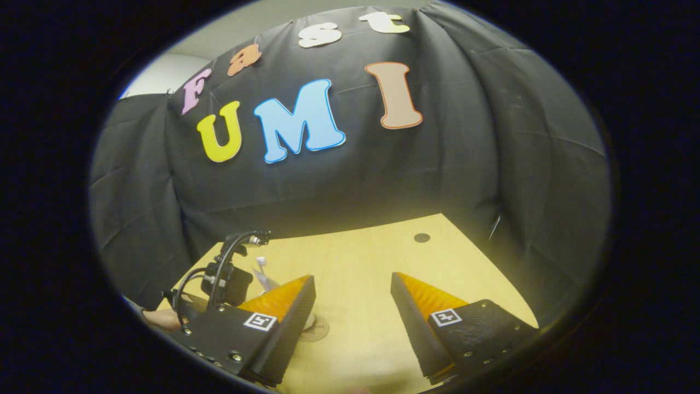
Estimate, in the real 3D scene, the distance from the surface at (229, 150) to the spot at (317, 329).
Roughly 898 millimeters

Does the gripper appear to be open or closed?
It is open.

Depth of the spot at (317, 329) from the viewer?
Roughly 323 millimeters

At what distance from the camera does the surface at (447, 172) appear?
Roughly 540 millimeters

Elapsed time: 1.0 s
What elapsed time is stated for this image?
The stated elapsed time is 1.0 s.

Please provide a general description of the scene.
A fisheye view shows a light wooden table in front of a black fabric backdrop, on which colourful letters spell "Fast UMI". Two black and orange gripper fingers bearing square black-and-white markers extend over the table. A black device with cables is visible on the left side.

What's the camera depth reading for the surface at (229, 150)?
Roughly 691 millimeters

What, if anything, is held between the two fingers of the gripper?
Nothing is visibly held.

